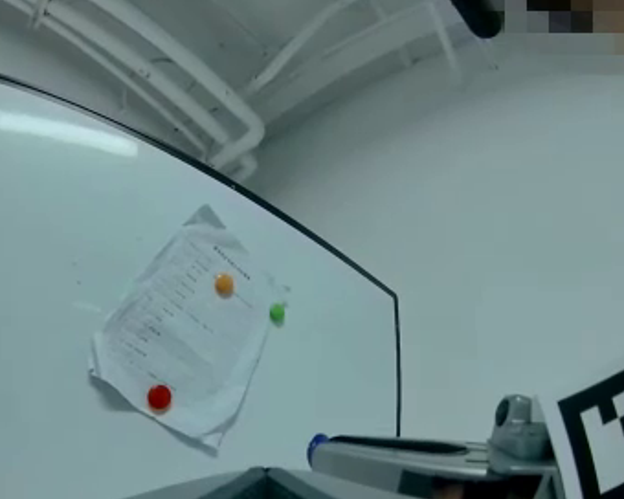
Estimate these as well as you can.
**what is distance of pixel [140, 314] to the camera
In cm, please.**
28.8

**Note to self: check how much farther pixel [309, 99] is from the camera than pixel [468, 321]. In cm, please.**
123.8

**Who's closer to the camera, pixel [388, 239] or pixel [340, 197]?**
pixel [388, 239]

